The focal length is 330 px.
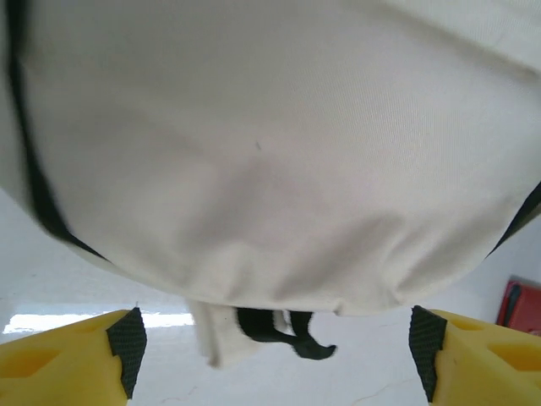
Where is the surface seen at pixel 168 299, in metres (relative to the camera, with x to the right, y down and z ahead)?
(-0.058, 0.056, 0.188)

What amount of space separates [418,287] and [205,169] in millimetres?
151

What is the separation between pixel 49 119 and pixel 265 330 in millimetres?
156

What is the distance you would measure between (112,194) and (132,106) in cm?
4.1

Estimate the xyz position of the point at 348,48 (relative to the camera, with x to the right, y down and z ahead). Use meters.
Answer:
(0.038, -0.075, 0.163)

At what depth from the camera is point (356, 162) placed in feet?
0.596

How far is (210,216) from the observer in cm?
16.5

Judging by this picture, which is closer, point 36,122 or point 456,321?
point 456,321

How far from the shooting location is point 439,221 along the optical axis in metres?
0.207

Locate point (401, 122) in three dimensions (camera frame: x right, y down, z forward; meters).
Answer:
(0.071, -0.043, 0.180)

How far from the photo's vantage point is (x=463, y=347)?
2.71 inches

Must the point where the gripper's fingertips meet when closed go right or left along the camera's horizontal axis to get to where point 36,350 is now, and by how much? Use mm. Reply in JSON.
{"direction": "left", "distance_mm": 53}

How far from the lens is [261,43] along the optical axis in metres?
0.156

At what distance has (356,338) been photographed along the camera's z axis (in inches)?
10.49

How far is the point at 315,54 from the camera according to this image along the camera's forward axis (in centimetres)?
16.2

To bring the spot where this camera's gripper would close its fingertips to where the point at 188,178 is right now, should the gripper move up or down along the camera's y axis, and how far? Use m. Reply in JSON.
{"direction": "up", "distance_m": 0.045}

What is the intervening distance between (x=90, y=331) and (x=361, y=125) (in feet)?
0.498

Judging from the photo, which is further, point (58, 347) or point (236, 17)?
point (236, 17)

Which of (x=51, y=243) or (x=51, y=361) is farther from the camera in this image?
(x=51, y=243)

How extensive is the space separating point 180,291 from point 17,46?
4.96 inches

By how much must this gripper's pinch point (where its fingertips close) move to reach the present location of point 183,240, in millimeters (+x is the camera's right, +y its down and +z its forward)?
(-45, -16, 68)

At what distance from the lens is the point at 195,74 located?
0.153 metres

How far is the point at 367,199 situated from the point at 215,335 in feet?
0.403

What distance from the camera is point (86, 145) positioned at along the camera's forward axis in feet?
0.481

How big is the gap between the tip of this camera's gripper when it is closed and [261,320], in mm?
108
